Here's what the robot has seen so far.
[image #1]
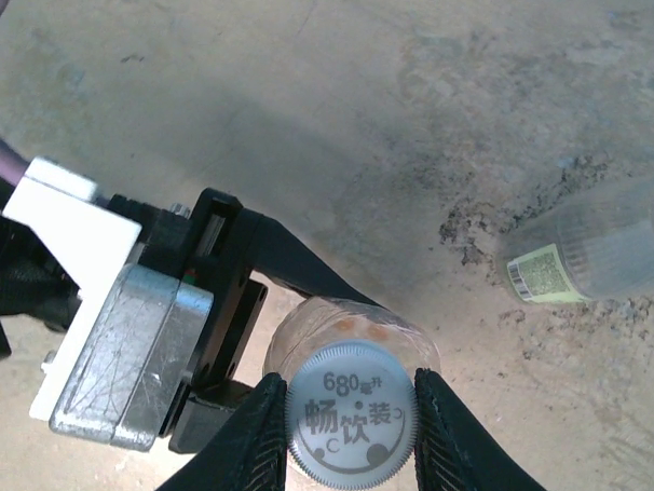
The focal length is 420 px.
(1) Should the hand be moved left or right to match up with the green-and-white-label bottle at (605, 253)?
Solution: Right
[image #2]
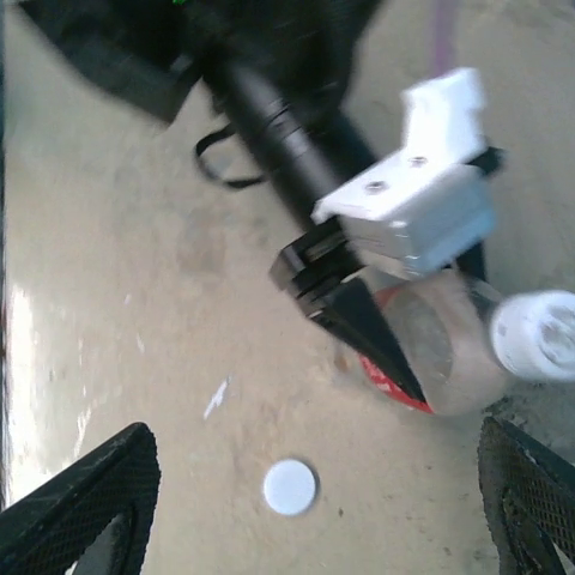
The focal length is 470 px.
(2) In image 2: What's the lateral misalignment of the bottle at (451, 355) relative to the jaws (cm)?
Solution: Right by 6.1 cm
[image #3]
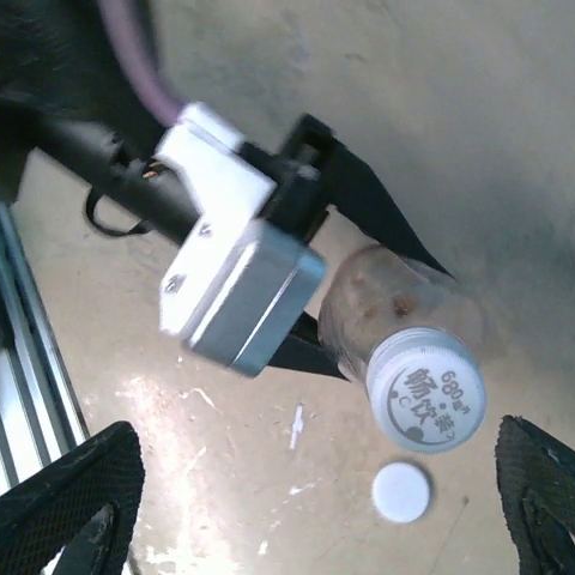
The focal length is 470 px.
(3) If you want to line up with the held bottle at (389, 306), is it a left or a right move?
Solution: Right
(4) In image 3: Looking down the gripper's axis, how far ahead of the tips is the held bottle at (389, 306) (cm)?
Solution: 8.0 cm
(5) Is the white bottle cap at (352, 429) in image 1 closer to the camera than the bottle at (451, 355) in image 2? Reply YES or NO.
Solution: YES
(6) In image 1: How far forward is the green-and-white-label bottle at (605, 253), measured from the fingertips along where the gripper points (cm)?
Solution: 10.9 cm
